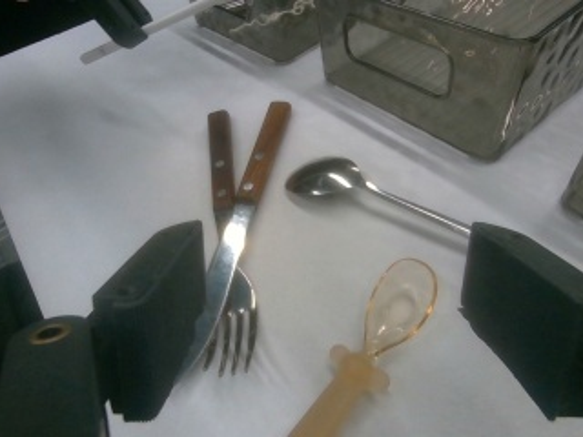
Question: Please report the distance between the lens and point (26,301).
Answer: Roughly 28.8cm.

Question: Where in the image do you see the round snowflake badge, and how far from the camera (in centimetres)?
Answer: I don't see any round snowflake badge in this image.

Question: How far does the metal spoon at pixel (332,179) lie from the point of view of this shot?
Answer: Approximately 23.4cm.

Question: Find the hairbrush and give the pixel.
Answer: No hairbrush in view, so I can't say.

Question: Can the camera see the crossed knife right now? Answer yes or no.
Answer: Yes.

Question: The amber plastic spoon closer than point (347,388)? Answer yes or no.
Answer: No.

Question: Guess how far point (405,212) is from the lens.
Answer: That's 22.2cm.

